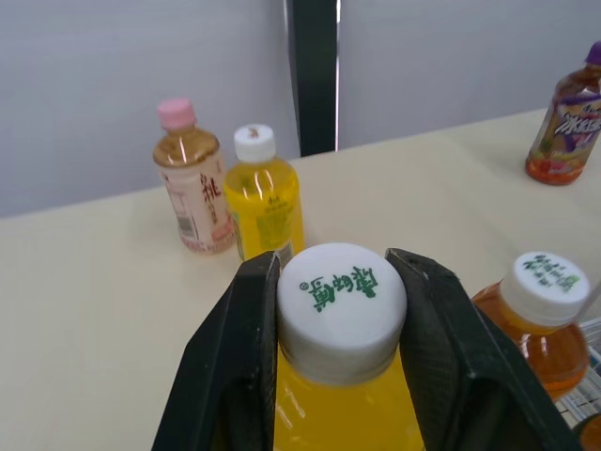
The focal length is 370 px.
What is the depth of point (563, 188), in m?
0.449
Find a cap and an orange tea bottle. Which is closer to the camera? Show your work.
Cap: at (341, 293), depth ≈ 8.2 cm
Orange tea bottle: at (535, 304), depth ≈ 15.2 cm
Compare the depths: 8.2 < 15.2
Answer: cap
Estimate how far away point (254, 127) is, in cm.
27.4
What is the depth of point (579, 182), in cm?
45.5
